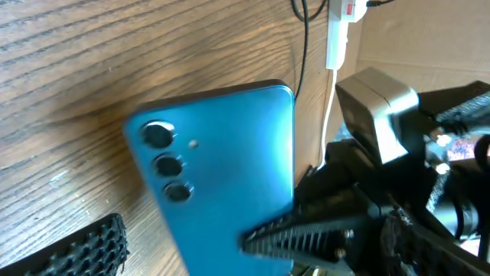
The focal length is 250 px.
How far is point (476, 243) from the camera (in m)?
0.161
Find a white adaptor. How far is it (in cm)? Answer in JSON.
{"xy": [354, 12], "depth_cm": 42.8}
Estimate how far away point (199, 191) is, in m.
0.127
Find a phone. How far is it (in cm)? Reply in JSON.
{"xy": [210, 138], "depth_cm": 11.2}
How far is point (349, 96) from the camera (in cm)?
13.6
